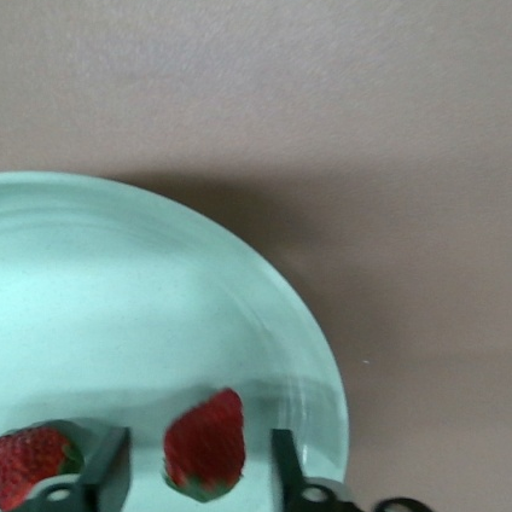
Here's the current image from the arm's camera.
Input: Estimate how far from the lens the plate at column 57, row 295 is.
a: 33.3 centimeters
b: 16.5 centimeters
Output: b
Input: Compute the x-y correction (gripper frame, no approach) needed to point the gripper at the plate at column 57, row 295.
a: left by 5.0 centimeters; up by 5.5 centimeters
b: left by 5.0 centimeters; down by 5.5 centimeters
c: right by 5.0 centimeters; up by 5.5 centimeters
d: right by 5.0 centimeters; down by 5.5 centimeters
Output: a
